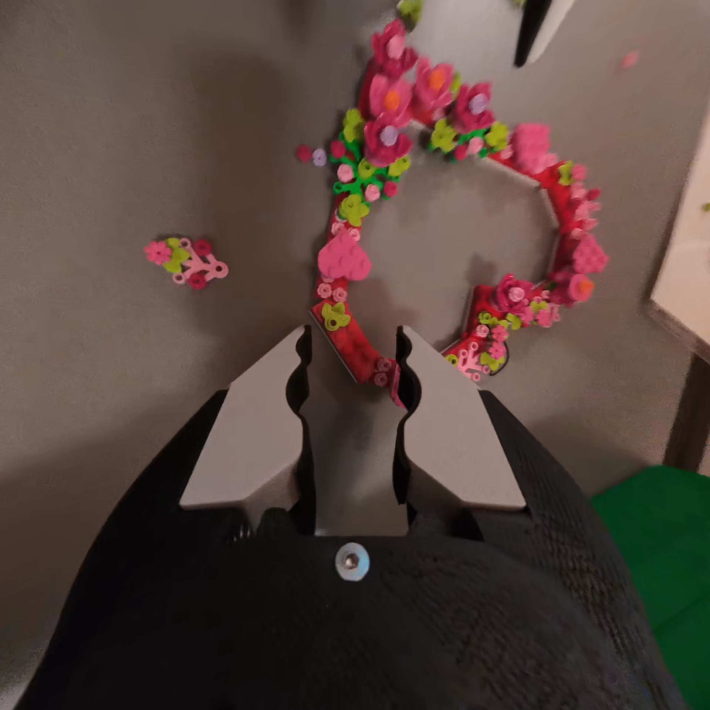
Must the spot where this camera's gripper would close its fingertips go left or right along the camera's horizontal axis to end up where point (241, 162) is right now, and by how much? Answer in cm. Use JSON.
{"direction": "left", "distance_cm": 5.6}

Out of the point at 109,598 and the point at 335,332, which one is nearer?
the point at 109,598

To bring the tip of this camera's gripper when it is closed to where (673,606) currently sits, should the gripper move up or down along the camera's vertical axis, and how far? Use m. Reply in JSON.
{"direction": "down", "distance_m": 0.127}

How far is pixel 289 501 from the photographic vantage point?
0.239 ft

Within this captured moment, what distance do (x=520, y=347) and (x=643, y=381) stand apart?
12.0 cm

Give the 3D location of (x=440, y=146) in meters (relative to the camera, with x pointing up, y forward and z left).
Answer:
(0.114, 0.163, -0.047)

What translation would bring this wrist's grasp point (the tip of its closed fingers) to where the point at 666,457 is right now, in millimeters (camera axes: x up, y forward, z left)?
(-97, 89, -254)

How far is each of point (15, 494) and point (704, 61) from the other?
527mm

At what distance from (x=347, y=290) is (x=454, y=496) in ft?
0.408

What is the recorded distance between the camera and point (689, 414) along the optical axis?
24.7cm

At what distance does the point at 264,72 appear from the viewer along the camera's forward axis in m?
0.150

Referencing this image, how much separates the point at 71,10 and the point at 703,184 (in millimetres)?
416

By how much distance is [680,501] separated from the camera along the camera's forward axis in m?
0.192

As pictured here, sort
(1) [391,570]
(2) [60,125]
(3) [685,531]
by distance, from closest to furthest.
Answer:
1. (1) [391,570]
2. (2) [60,125]
3. (3) [685,531]

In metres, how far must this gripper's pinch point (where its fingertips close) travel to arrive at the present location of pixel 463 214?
0.104

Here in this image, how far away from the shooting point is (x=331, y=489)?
0.168 meters

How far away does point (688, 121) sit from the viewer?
23.4 centimetres

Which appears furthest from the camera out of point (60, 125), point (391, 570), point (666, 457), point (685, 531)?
point (666, 457)

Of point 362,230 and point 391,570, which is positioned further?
point 362,230

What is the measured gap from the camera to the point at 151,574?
0.171 feet

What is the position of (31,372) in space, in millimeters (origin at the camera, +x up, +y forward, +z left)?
(-8, 129, 140)

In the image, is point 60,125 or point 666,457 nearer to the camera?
point 60,125

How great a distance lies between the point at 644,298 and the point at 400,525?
9.74 inches

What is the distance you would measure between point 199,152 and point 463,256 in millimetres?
152

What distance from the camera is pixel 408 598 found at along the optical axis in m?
0.046

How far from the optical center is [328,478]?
0.548ft

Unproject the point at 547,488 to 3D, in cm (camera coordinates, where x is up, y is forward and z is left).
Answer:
(-2.9, 6.5, -4.2)
